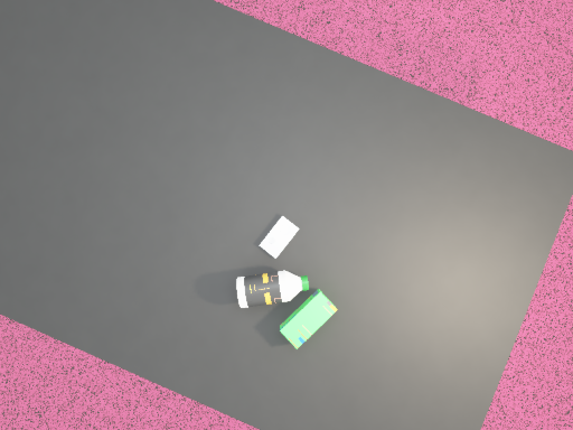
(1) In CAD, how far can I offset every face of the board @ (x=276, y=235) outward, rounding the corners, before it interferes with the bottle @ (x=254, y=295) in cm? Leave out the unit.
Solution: 2.9
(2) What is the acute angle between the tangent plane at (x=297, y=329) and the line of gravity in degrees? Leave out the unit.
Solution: 90
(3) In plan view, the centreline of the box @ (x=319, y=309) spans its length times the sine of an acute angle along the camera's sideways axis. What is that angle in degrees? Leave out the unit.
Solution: 46
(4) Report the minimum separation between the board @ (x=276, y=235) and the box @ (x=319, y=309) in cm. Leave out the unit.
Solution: 11.0
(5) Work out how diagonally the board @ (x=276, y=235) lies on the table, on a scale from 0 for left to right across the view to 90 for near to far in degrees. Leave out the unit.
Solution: 52
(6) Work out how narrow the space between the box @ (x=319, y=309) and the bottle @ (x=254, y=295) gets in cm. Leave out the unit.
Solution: 1.7
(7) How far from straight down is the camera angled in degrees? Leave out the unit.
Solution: 3
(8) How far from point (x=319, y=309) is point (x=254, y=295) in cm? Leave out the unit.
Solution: 13.6
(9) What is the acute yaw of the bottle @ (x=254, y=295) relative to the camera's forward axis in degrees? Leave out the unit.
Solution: 81
